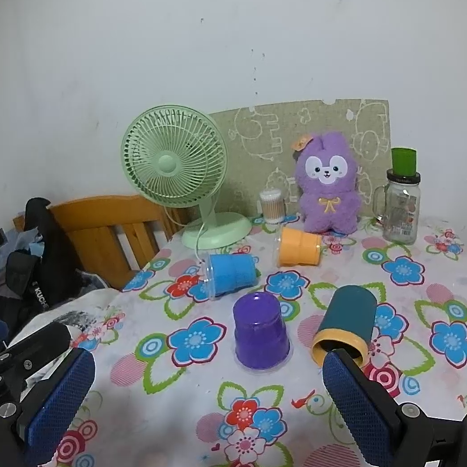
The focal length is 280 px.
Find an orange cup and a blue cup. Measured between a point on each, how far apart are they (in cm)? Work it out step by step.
Orange cup: pixel (298, 247), depth ≈ 45.0 cm
Blue cup: pixel (228, 273), depth ≈ 43.4 cm
Gap in the image plane ≈ 12.9 cm
Depth gap = 45.0 - 43.4 = 1.6 cm
Total distance = √(gap in the image plane² + depth gap²) = √(12.9² + 1.6²) = 13.0 cm
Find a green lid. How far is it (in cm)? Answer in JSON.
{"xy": [402, 156], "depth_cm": 37.5}
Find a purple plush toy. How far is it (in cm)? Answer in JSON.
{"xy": [325, 172], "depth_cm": 50.7}
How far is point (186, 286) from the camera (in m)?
0.516
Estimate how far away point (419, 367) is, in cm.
24.5
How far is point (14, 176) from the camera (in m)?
1.000
